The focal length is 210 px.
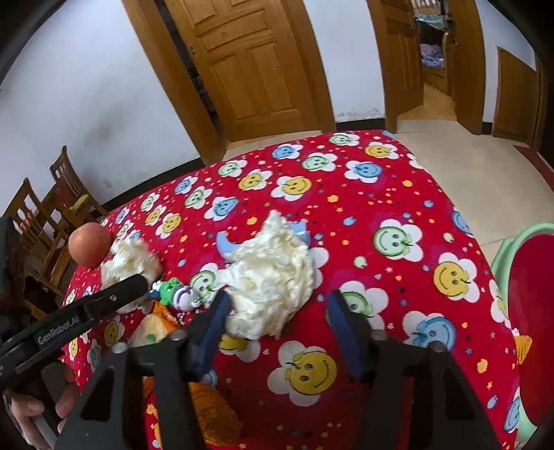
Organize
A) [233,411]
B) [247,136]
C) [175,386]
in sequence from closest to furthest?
1. [175,386]
2. [233,411]
3. [247,136]

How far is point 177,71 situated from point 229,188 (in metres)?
1.418

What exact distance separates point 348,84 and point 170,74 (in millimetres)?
1105

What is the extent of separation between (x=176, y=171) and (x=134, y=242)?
1.619m

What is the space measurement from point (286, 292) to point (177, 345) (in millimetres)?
63

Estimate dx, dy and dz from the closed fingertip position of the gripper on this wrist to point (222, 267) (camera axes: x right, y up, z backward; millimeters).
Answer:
(-44, 16, -34)

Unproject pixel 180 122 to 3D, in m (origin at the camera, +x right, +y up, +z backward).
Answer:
(-0.662, 0.811, -1.176)

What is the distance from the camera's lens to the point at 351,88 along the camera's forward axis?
97.9cm

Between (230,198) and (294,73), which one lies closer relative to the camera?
(230,198)

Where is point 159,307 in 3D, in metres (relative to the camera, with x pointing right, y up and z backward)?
(-0.090, -0.051, -0.139)

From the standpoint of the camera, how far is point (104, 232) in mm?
242

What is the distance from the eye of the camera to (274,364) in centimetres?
10.7

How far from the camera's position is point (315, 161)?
8.55 inches

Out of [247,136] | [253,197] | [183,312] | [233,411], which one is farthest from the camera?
[247,136]

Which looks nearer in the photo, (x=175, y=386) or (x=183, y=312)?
(x=175, y=386)

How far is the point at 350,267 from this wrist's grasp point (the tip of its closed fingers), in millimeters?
51

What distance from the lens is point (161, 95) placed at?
3.246 feet

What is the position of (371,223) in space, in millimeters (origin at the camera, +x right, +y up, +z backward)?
(71, 13, -148)

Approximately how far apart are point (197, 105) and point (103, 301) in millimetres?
1583

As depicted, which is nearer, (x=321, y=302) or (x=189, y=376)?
(x=189, y=376)

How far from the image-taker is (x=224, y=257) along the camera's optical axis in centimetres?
15.8

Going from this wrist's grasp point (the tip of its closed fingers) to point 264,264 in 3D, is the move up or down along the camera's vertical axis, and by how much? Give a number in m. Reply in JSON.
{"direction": "up", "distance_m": 0.024}

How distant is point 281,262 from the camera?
0.386 ft

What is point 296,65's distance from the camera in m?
1.027

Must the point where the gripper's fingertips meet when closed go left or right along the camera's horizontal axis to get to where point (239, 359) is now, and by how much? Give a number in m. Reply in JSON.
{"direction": "left", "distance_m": 0.024}

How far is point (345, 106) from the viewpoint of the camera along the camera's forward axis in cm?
108.7
